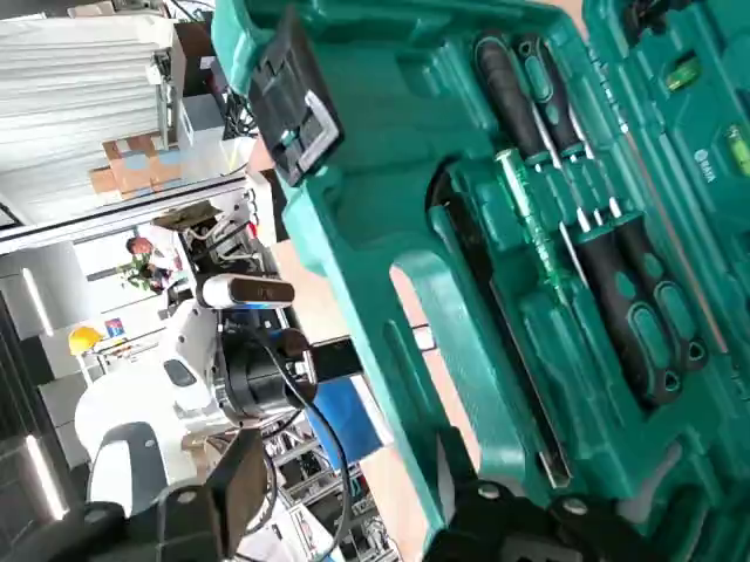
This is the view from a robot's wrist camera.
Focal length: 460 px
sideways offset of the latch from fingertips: 2 centimetres to the left
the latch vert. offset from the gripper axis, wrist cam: 12 centimetres up
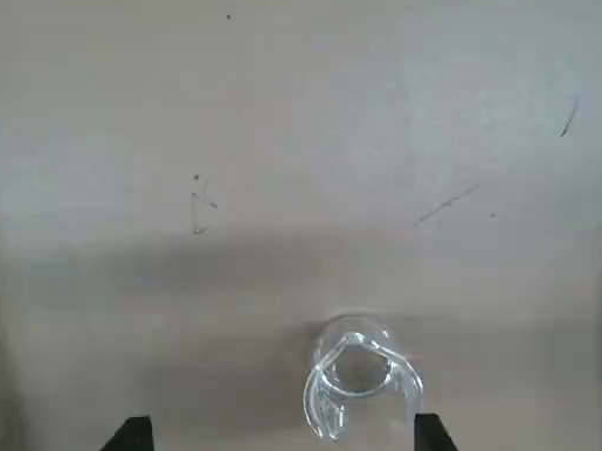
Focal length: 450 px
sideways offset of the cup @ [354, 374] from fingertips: 3 centimetres to the right
